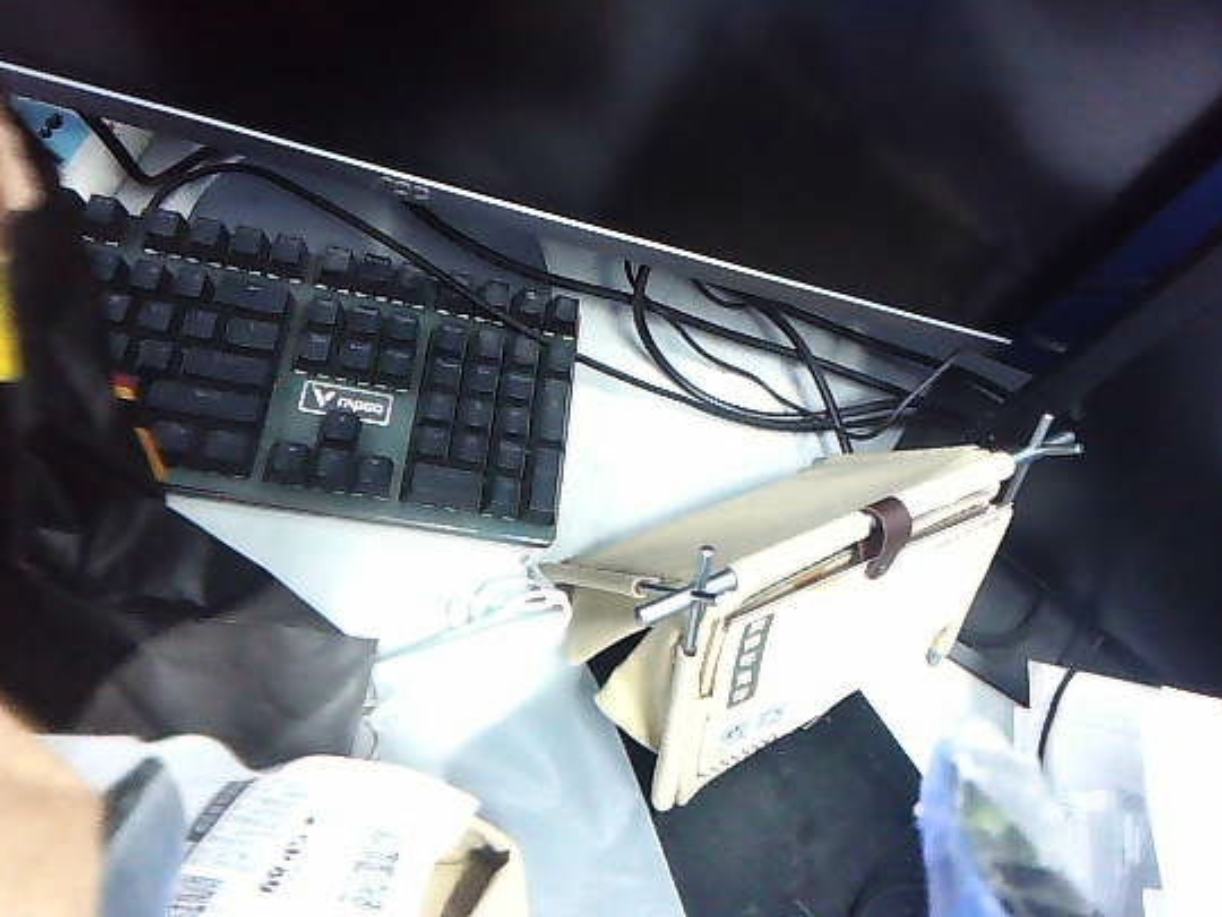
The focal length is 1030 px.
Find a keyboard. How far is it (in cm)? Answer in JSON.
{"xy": [329, 379], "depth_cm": 50.8}
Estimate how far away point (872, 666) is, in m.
0.53
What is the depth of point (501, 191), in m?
0.46
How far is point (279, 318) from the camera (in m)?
0.51
